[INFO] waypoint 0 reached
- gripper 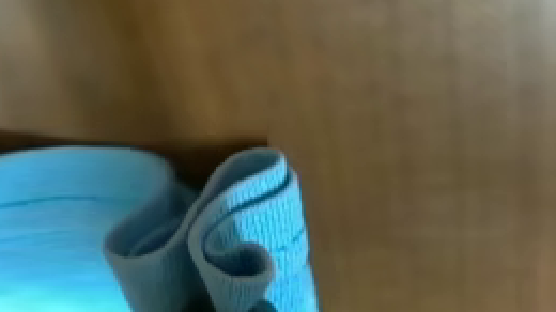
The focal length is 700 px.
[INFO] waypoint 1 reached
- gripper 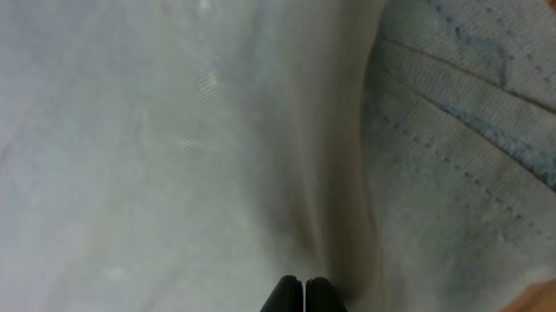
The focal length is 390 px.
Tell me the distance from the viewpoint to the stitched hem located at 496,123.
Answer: 3.4 in
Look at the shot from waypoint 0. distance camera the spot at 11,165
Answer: 4.1 in
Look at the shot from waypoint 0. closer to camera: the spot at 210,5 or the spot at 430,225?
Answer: The spot at 210,5
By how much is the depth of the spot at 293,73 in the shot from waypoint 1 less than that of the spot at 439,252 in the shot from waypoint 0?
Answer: 1.0 in
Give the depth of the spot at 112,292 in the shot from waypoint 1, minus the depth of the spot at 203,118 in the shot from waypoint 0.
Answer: 1.9 in
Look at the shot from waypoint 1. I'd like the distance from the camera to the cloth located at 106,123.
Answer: 4.5 in
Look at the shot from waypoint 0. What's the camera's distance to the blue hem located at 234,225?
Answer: 4.1 in
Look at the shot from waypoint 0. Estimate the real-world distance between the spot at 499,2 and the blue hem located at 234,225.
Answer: 1.9 in
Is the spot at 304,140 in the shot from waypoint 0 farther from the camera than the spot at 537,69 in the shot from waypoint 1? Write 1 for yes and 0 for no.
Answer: 1
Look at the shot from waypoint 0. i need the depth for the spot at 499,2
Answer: 3.8 in
